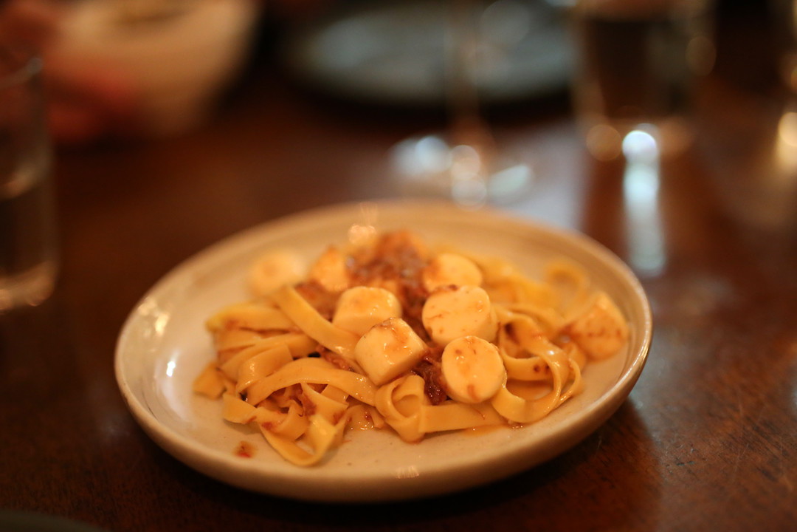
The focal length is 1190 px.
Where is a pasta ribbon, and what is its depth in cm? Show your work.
Position in the image: (315, 377)
Opposite edges: (249, 387), (375, 387)
Apparent span = 375 - 249 = 126 px
Physical span ~ 5.0 cm
Distance from the camera = focal length * physical span / apparent span = 1190 * 5.0 / 126 = 47.2 cm
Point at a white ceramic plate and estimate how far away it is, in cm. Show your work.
Position in the image: (367, 456)
Opposite edges: (119, 377), (649, 340)
Apparent span = sqrt((649 - 119)**2 + (377 - 340)**2) = 531 px
Physical span ~ 21.4 cm
Distance from the camera = focal length * physical span / apparent span = 1190 * 21.4 / 531 = 48.0 cm
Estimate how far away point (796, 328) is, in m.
0.532
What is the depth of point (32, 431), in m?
0.514
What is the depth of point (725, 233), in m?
0.624
